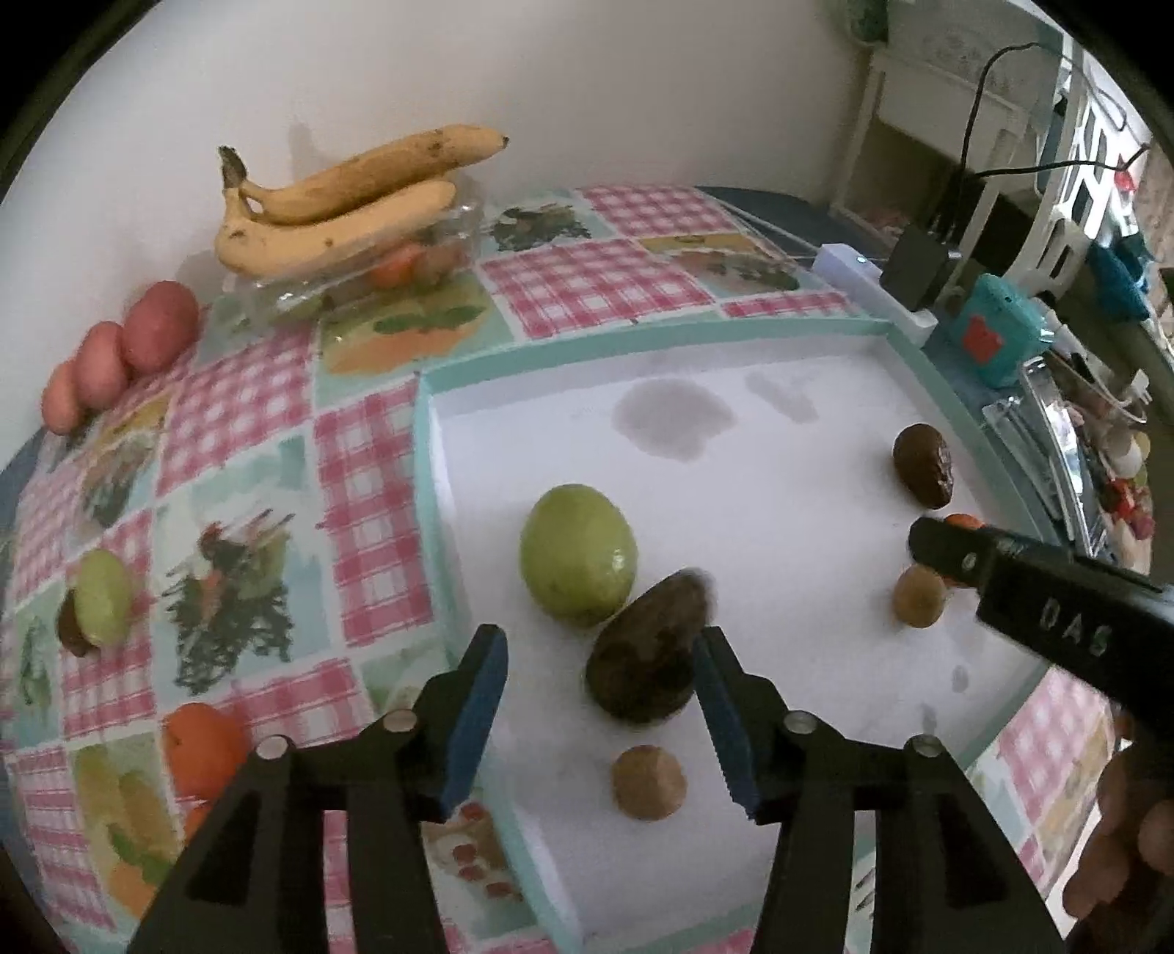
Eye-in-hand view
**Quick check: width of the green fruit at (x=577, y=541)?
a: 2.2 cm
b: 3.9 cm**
b

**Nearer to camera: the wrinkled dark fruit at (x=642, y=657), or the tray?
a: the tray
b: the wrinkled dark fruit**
b

